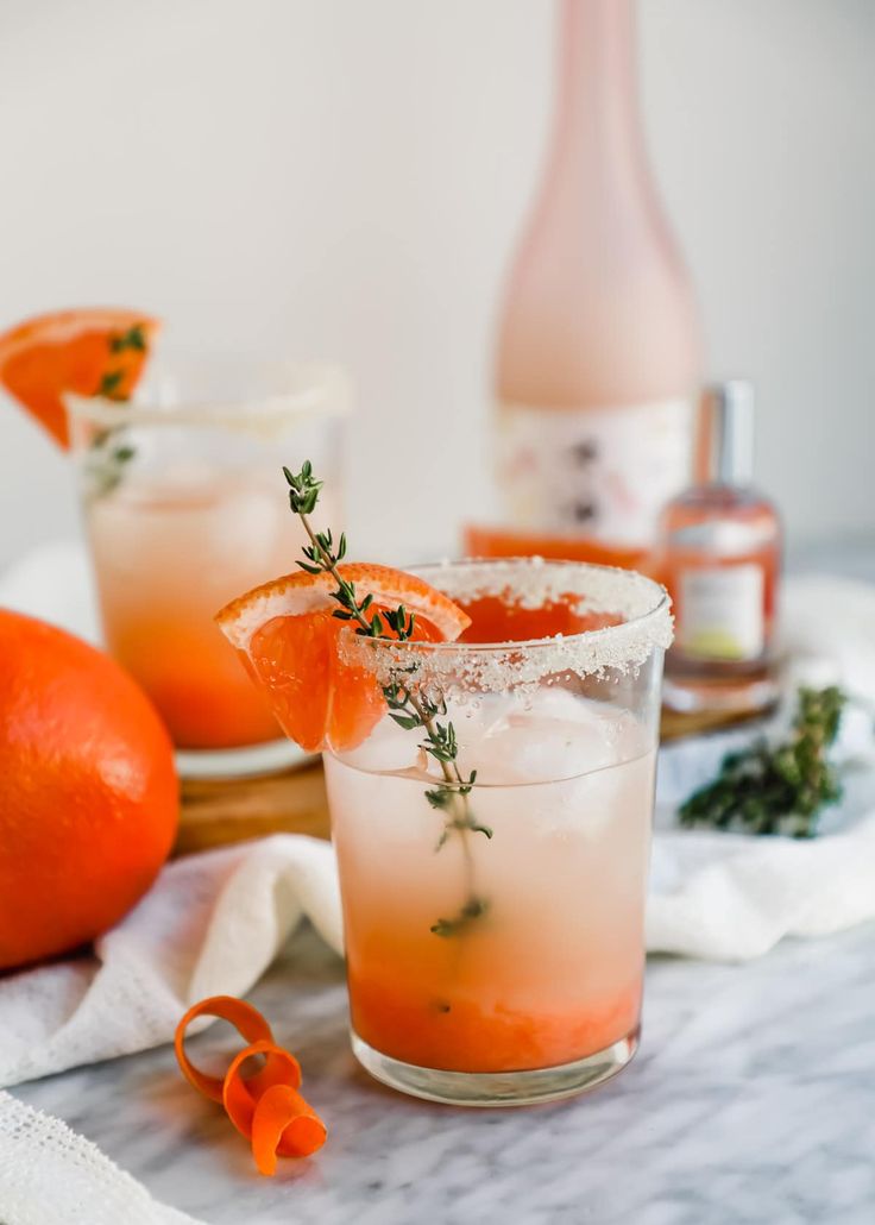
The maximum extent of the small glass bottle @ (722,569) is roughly 11 cm.
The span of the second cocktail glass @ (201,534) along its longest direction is 13 cm.
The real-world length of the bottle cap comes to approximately 4 cm.
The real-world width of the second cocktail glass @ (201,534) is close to 8 cm.
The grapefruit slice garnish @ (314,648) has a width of 5 cm.
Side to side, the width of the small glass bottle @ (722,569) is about 4 cm.
